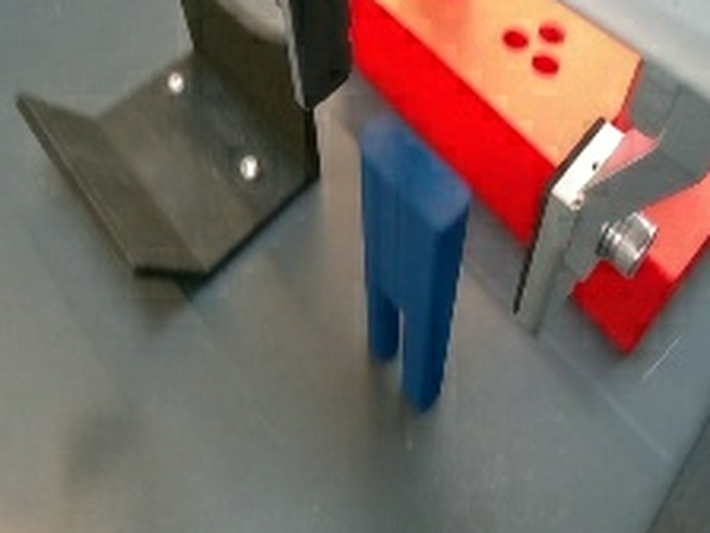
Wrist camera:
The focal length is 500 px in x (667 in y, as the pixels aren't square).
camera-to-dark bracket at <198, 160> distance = 0.279 metres.
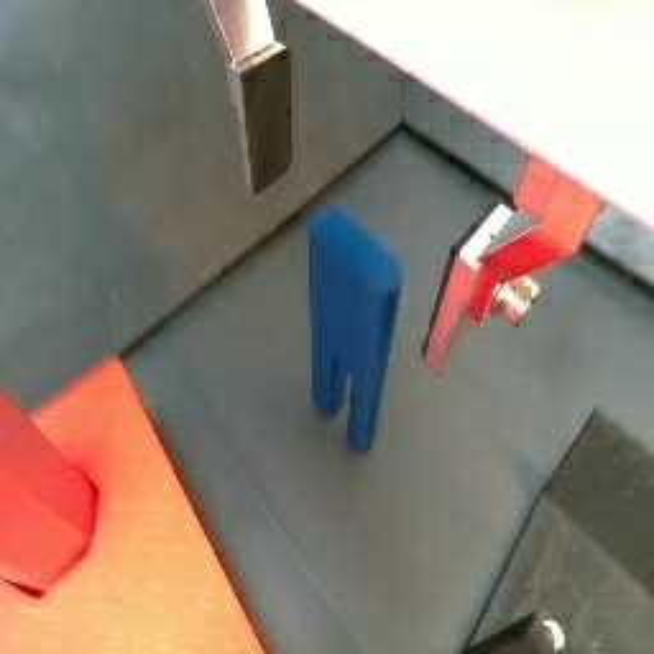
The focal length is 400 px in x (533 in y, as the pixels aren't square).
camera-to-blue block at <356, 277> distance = 0.141 metres.
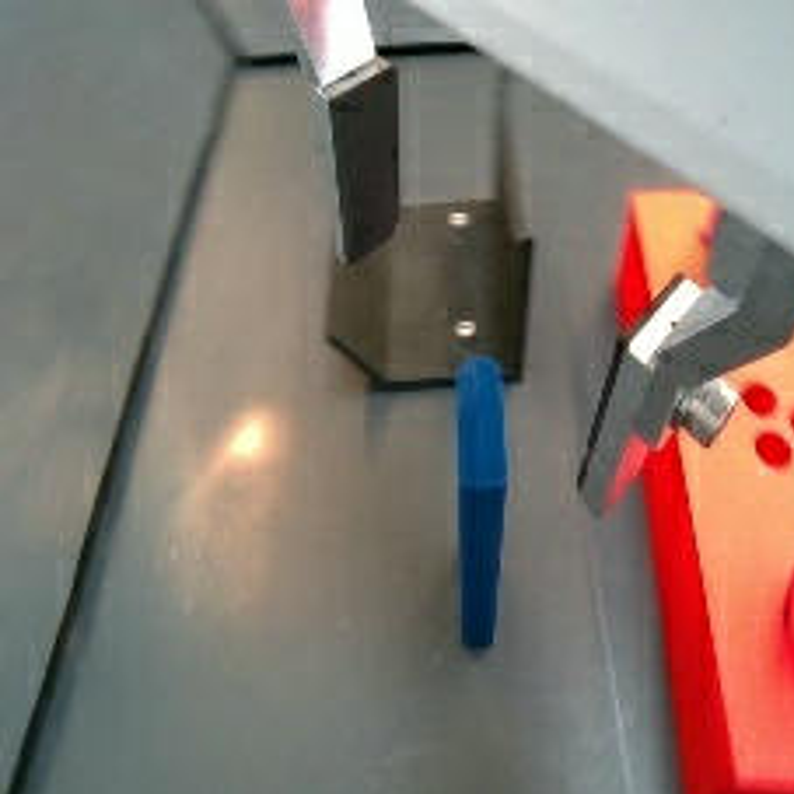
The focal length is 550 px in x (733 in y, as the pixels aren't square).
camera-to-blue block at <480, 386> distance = 0.181 metres.
